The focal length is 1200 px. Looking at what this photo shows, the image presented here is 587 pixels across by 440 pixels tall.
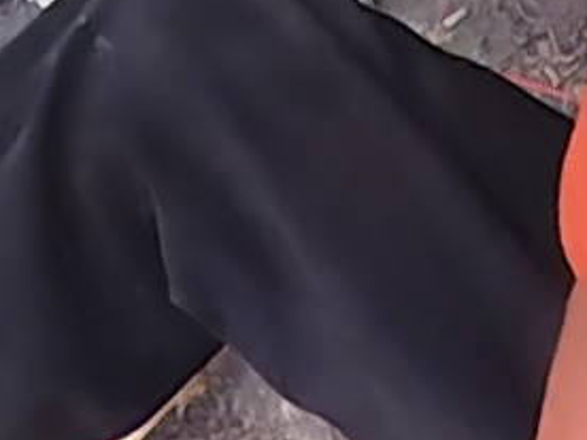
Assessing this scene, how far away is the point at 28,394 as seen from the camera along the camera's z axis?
0.536 m

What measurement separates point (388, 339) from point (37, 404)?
181mm

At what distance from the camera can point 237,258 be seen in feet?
1.442

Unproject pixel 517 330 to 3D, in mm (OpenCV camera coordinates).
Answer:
(83, 41, 441)

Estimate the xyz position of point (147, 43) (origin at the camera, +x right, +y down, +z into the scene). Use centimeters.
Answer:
(-5.2, -6.3, 43.1)

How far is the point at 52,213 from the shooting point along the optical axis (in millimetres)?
467

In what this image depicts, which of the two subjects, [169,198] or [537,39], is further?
[537,39]

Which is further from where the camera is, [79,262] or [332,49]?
[79,262]

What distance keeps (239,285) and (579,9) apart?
700 millimetres

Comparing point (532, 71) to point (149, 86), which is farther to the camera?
point (532, 71)

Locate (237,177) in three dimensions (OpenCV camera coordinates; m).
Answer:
(-0.020, -0.015, 0.430)

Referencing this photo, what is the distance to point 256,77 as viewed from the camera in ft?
1.403

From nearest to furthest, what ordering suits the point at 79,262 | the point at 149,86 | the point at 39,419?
the point at 149,86, the point at 79,262, the point at 39,419

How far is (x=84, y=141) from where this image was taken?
1.443ft

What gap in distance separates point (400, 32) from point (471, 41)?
1.962ft

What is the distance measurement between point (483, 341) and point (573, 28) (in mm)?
660

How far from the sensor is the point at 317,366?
0.459 metres

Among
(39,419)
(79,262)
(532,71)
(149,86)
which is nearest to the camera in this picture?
(149,86)

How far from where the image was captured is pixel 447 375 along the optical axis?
437mm

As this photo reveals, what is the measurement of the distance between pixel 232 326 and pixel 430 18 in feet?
2.108

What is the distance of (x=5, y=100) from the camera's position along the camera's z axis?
19.48 inches

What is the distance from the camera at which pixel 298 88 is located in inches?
17.04

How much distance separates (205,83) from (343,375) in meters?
0.119
